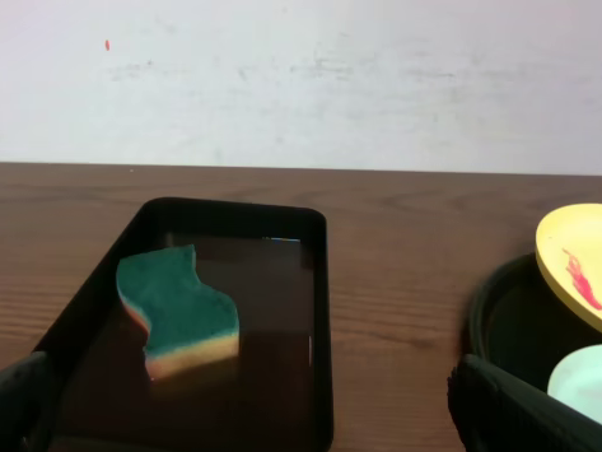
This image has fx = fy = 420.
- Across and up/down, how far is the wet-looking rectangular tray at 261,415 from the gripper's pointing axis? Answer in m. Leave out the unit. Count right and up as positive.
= (0.005, -0.154)
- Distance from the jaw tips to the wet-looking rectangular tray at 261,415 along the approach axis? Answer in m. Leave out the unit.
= 0.117
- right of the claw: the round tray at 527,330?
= yes
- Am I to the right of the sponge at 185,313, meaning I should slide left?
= yes
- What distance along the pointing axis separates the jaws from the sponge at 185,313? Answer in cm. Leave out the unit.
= 17.9
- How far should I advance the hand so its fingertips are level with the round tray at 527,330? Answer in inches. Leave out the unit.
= 7.7
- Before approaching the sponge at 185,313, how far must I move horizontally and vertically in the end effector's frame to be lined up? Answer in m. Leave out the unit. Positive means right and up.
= (-0.052, -0.120)
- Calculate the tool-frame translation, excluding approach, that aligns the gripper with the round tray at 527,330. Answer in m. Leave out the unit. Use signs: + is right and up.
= (0.223, -0.149)
